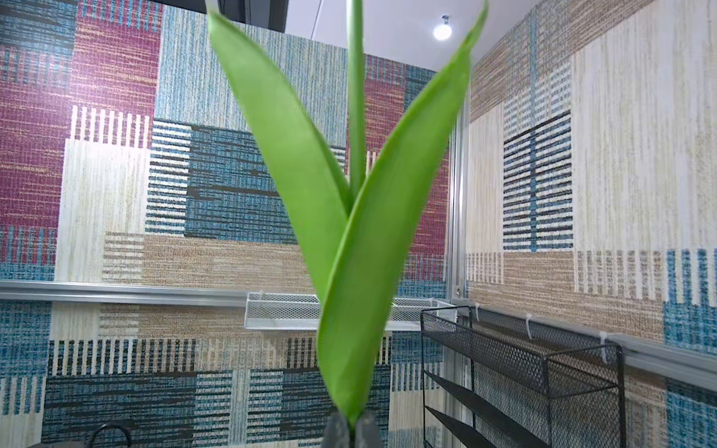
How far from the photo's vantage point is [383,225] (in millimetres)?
85

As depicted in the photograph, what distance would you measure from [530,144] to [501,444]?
549mm

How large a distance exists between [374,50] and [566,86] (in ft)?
1.425

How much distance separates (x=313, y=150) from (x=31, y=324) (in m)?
0.775

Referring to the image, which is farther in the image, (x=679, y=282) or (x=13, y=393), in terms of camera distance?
(x=13, y=393)

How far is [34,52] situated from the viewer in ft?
1.990

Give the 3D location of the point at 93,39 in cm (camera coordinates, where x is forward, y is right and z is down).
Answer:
(63.8, -50.2, -32.5)

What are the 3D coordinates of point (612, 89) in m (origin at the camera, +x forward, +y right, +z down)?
(0.500, 0.366, -0.180)

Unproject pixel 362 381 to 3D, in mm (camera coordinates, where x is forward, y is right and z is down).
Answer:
(85, 1, 39)

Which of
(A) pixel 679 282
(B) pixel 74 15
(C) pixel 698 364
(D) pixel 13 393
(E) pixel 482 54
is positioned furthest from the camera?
(E) pixel 482 54

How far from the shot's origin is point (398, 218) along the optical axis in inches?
3.37

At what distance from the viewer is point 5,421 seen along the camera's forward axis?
551 millimetres

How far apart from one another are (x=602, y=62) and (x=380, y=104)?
0.431 metres

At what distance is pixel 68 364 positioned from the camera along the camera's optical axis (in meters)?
0.585

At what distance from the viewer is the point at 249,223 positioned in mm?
701

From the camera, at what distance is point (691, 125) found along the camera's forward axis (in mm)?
408

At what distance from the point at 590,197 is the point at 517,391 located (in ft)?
1.166

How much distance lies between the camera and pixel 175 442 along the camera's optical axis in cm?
62.5

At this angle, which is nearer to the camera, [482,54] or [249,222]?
[249,222]

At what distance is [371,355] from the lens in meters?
0.086

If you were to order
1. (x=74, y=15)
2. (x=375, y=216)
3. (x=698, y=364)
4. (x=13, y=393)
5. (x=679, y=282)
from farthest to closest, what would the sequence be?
(x=74, y=15)
(x=13, y=393)
(x=679, y=282)
(x=698, y=364)
(x=375, y=216)

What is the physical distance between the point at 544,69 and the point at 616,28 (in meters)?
0.126
